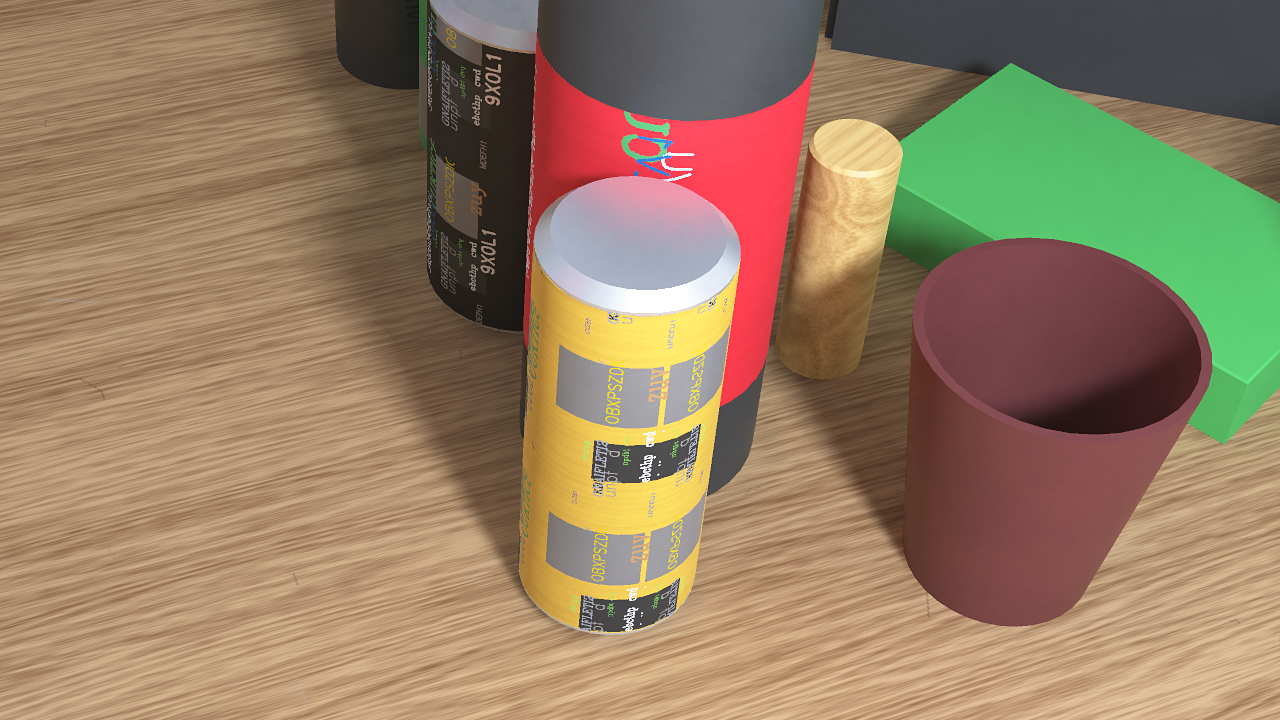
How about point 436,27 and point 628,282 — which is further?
point 436,27

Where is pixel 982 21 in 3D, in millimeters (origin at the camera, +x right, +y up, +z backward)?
(135, 134, -784)

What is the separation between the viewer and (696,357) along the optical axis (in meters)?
0.506

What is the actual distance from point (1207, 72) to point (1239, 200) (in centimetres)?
9.5

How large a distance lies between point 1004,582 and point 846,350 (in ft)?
0.366

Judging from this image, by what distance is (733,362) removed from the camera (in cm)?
58.4

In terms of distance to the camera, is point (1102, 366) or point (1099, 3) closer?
point (1102, 366)

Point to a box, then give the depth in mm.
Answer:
(1109, 202), 698 mm

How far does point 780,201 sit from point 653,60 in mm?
71

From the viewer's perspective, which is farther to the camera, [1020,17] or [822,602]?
[1020,17]

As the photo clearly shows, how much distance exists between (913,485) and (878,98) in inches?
9.73

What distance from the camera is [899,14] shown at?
789 mm

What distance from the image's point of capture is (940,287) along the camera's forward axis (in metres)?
0.568

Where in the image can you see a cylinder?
[837, 247]

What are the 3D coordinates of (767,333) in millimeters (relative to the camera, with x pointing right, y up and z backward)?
(38, 8, -597)

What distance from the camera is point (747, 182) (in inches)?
21.02

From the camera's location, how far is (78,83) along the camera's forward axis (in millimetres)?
752

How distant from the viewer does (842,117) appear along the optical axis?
0.772 metres

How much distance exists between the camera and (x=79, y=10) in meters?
0.786
